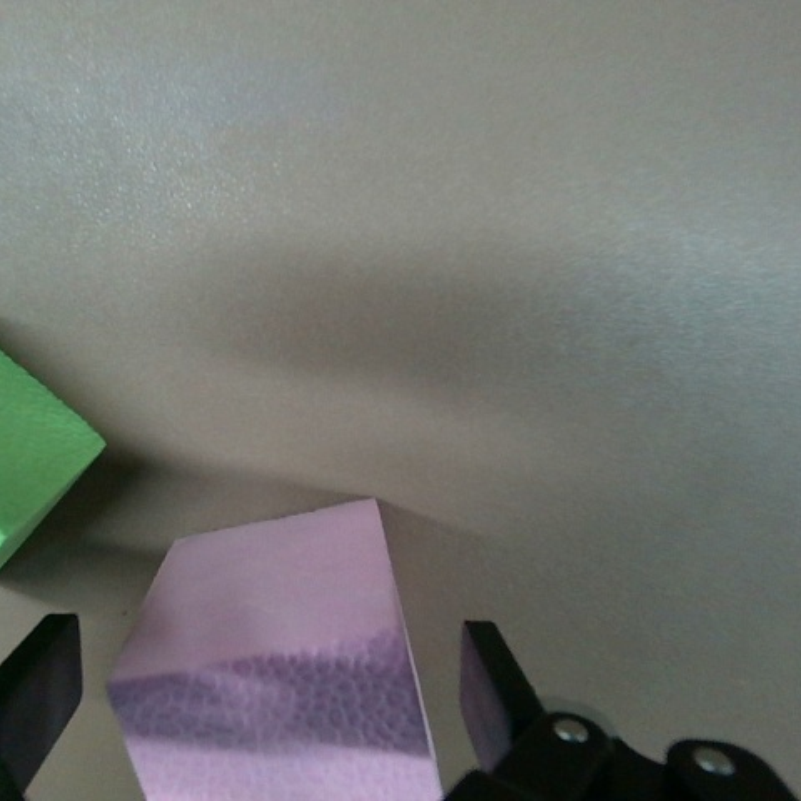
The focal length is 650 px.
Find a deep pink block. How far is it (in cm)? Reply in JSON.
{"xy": [264, 683], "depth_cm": 12.3}
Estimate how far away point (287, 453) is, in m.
0.178
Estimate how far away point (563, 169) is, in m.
0.157
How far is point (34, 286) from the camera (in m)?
0.168
